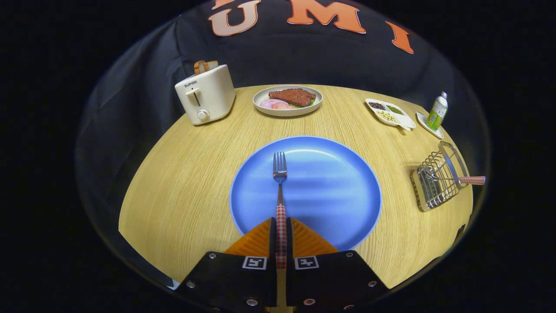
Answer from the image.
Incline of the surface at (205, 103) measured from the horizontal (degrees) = 90
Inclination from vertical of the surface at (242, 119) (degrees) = 90
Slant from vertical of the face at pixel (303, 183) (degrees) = 88
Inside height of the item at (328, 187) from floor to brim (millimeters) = 21
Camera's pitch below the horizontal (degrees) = 49
